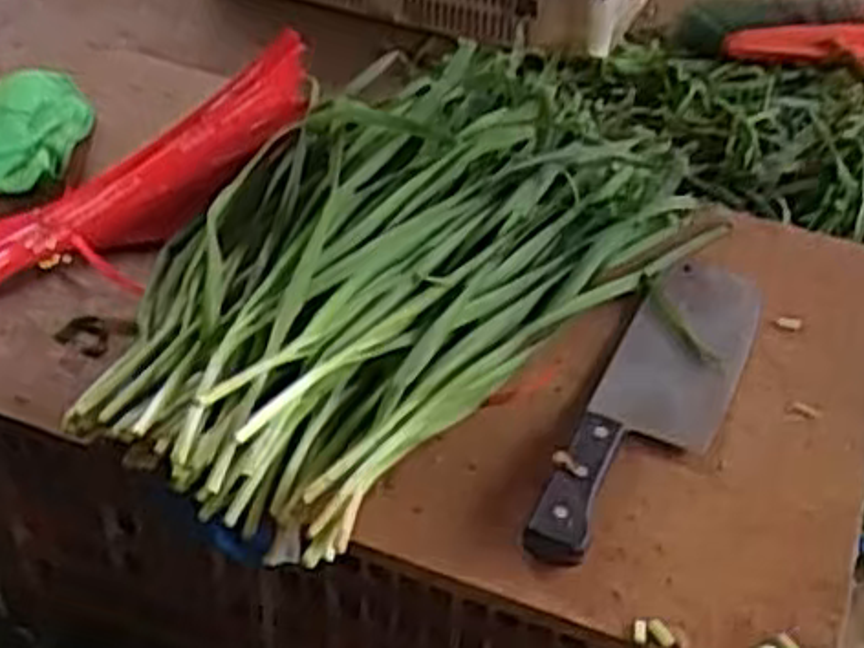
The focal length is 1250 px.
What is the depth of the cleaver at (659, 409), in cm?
68.2
